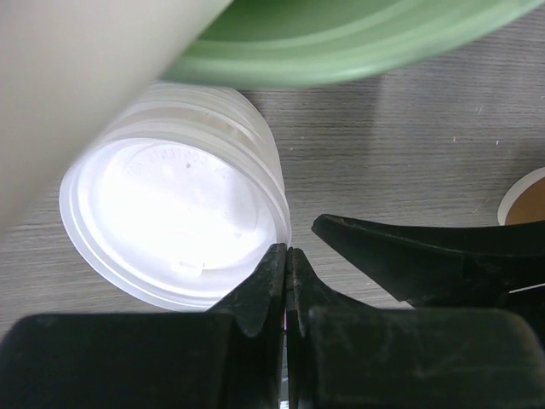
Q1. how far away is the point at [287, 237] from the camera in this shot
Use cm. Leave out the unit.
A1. 16.1

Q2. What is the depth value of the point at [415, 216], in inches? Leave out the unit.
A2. 10.4

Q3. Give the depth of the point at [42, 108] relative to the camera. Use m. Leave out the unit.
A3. 0.169

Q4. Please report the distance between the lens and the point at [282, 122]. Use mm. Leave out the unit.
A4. 205

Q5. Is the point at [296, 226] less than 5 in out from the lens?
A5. nope

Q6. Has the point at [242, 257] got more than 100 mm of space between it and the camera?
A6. yep

